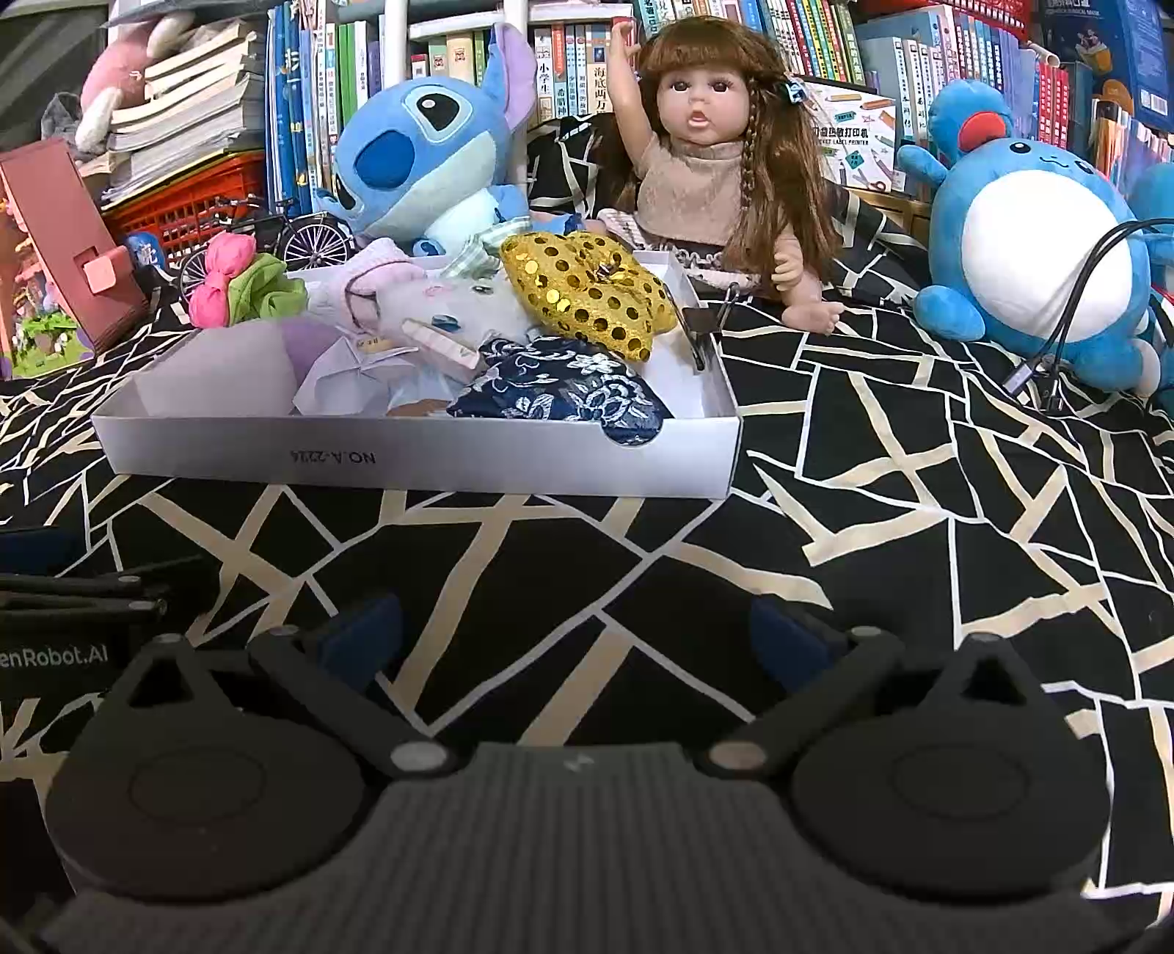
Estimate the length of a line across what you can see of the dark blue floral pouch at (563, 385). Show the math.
True size ~ 7.1 cm
Opposite edges: (485, 372), (662, 402)
Size in pixels = sqrt((662 - 485)**2 + (402 - 372)**2) = 180 px
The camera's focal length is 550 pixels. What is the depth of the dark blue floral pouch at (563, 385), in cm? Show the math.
Depth = focal length * true size / size in pixels = 550 * 7.1 / 180 = 21.7 cm
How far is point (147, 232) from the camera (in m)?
0.420
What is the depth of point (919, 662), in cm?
7.7
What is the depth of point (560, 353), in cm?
22.1
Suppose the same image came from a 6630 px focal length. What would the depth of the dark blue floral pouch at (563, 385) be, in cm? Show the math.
Depth = focal length * true size / size in pixels = 6630 * 7.1 / 180 = 261.5 cm
